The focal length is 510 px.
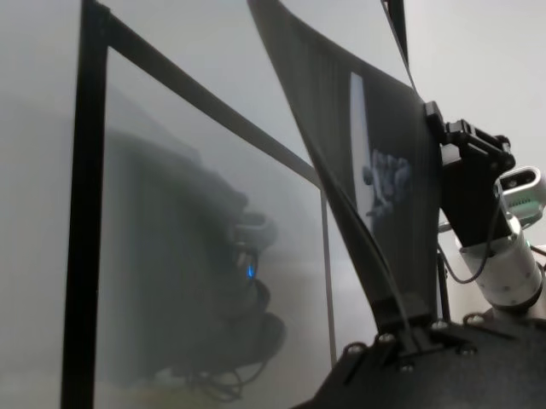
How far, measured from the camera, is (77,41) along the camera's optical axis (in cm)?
19.6

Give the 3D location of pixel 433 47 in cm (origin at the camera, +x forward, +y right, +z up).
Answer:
(163.1, 48.7, 52.7)

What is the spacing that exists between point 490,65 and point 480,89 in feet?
0.244

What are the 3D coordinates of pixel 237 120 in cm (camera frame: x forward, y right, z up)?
(31.7, -2.6, 5.8)

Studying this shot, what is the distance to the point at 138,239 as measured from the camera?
219 mm

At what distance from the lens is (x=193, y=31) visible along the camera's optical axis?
0.277 metres

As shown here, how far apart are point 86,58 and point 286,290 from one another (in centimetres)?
21.5

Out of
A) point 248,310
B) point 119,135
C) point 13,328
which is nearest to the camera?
point 13,328

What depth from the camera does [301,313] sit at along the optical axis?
38.8cm

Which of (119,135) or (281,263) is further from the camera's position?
(281,263)

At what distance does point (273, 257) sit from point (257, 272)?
0.091 feet

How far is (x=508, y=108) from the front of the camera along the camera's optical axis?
149.9cm

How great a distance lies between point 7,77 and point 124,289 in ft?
0.292

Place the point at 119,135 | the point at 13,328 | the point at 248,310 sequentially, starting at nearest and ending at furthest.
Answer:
the point at 13,328, the point at 119,135, the point at 248,310

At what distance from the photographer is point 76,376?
18.3 centimetres

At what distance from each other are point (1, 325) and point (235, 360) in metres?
0.149

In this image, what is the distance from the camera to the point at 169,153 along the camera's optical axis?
0.246m

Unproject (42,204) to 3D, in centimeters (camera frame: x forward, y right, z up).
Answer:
(17.7, -8.1, 0.3)

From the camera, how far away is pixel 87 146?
0.196 meters

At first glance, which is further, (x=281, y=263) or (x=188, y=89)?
(x=281, y=263)

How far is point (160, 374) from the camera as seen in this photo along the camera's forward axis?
0.741 feet

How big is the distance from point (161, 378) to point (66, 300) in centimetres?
6.5
